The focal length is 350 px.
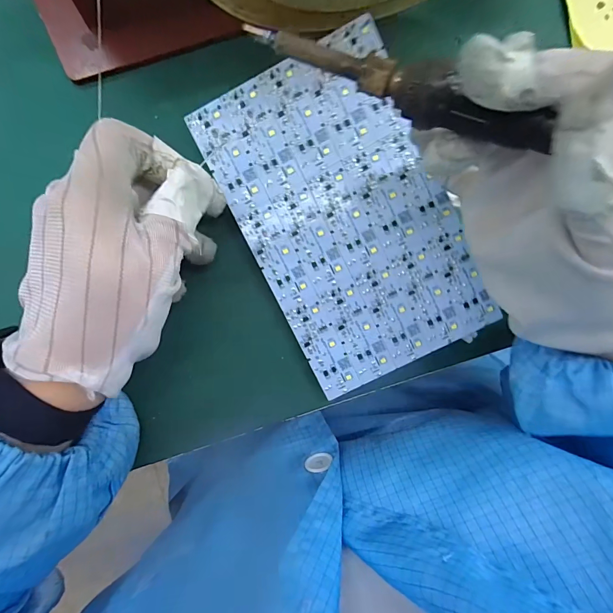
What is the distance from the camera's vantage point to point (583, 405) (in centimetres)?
16.4

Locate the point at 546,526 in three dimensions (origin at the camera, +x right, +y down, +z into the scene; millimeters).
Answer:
(115, 106, 165)

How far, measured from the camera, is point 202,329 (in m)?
0.229

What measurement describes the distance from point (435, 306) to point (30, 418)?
0.702 ft

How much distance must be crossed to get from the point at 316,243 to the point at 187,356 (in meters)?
0.110

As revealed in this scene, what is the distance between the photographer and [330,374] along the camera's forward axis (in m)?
0.223

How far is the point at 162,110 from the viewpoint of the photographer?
23.1 centimetres

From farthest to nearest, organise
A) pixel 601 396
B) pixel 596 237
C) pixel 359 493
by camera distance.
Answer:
pixel 359 493 → pixel 601 396 → pixel 596 237

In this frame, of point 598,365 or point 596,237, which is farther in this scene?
point 598,365

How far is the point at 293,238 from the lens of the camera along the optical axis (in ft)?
0.715

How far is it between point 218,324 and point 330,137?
0.134 metres

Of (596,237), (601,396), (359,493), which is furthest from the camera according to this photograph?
(359,493)

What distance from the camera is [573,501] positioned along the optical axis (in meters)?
0.166

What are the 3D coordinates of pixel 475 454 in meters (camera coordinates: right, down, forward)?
(0.096, 0.085, 0.198)

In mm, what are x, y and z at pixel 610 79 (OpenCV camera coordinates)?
(81, -60, 99)

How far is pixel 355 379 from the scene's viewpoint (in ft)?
0.729

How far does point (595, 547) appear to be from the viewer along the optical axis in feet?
0.513

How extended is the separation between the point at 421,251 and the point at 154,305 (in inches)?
6.05

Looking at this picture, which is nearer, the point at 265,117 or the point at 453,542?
the point at 453,542

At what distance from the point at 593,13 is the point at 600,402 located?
0.290 meters

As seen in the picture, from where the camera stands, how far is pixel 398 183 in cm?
21.5

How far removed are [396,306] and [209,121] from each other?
0.517 feet

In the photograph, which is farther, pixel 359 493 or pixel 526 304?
pixel 359 493
